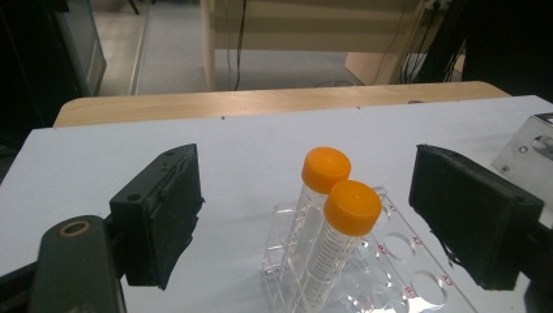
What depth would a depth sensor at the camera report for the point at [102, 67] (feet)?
Around 5.3 ft.
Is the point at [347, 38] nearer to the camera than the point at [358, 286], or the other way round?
The point at [358, 286].
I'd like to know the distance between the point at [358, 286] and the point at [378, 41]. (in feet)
Around 5.6 ft.
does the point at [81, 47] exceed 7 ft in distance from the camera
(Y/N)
N.
